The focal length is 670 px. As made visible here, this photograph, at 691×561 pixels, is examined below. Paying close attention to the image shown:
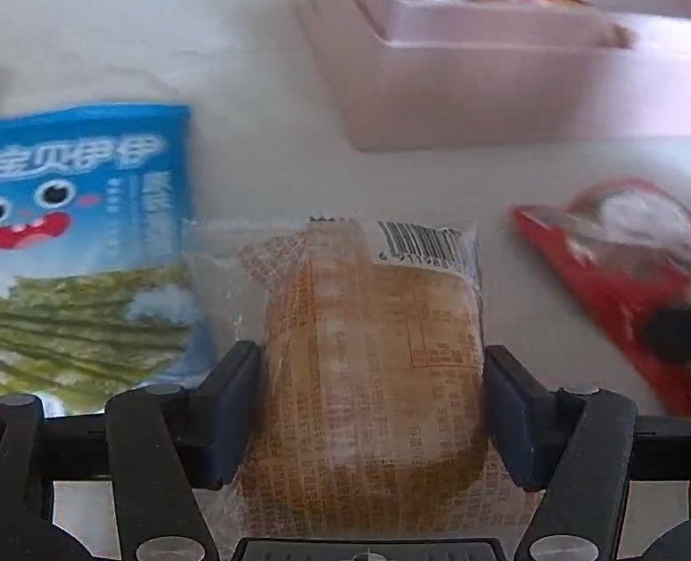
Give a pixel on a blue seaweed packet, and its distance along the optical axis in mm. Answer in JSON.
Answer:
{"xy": [69, 234], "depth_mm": 188}

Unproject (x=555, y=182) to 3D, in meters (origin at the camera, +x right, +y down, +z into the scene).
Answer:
(0.088, -0.040, 0.268)

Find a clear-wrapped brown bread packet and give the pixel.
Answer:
(373,313)

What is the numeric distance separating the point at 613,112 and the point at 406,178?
111 millimetres

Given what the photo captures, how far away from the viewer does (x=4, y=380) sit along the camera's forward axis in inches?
6.02

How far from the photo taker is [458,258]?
5.78 inches

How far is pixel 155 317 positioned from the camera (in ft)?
0.578

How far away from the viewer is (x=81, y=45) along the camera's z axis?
28.3 cm

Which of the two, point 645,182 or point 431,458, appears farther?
point 645,182

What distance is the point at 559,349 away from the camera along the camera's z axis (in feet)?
0.687

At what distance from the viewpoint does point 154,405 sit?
3.79 inches

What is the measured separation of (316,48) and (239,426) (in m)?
0.226

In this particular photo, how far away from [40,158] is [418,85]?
14.1 cm

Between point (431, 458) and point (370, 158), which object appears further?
point (370, 158)

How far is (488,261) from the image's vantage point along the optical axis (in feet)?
0.763

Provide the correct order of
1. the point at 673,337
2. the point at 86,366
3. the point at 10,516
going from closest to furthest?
the point at 10,516
the point at 86,366
the point at 673,337

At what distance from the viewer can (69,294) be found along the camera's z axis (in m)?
0.175

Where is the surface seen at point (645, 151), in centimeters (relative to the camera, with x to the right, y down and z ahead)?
(14.6, -6.0, 29.6)

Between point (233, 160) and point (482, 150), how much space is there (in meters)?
0.105
